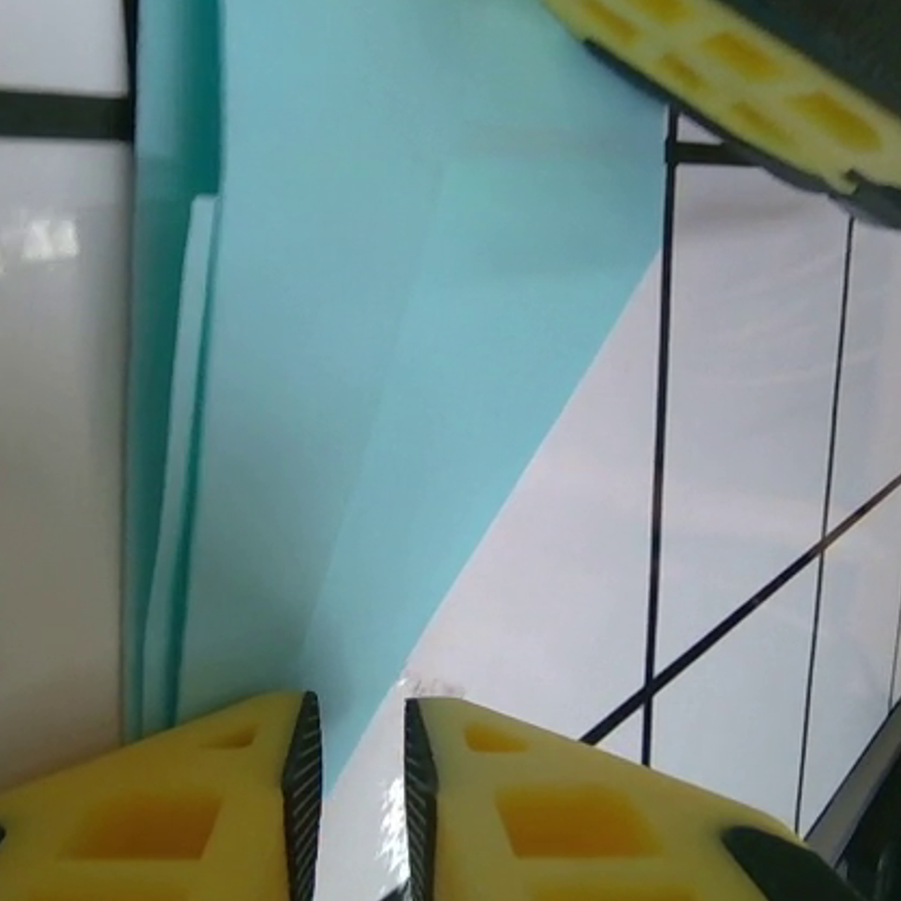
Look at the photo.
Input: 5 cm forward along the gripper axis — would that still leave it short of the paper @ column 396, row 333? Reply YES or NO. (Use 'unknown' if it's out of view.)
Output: NO
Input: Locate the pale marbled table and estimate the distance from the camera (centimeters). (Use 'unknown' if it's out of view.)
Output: unknown
